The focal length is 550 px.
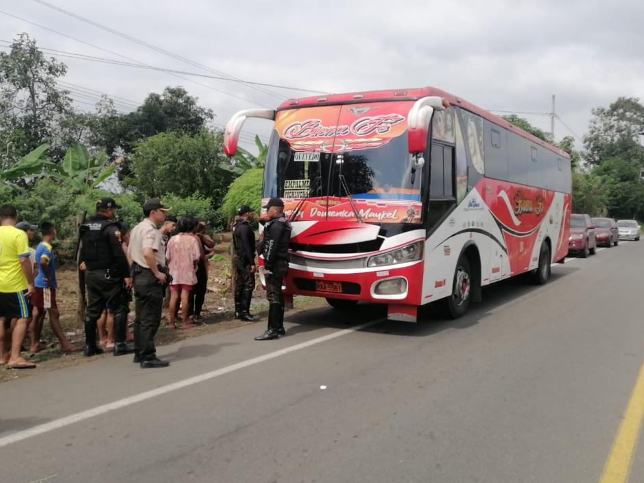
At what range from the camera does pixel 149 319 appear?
6.07m

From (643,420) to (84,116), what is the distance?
2826 cm

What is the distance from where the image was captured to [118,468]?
3.59 metres

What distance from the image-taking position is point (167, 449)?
3.86 meters

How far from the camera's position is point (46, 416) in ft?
15.0

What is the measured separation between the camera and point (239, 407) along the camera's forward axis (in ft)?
15.2

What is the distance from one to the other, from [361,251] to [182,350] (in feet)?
8.31

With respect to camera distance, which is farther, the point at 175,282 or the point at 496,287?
the point at 496,287

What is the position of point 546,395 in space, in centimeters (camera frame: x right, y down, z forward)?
(206, 141, 489)

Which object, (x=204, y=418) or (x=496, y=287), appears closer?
(x=204, y=418)

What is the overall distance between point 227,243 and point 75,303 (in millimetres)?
9617

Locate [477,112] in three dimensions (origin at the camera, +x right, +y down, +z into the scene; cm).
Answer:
(254, -209, 877)

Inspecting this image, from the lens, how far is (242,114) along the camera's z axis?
7.98 metres

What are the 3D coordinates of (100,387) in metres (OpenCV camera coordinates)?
(-2.10, 1.39, 5.30)

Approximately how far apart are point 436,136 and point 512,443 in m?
4.45

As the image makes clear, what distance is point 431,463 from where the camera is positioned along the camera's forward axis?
3.59 m

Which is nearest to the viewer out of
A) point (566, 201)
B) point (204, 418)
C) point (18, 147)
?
point (204, 418)

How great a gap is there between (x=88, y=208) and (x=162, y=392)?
11.2m

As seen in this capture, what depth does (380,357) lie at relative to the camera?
621 centimetres

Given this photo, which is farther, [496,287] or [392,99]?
[496,287]

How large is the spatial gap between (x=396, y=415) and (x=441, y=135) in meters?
4.27

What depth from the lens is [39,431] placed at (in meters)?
4.25

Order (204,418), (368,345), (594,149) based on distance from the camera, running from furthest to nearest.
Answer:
(594,149)
(368,345)
(204,418)
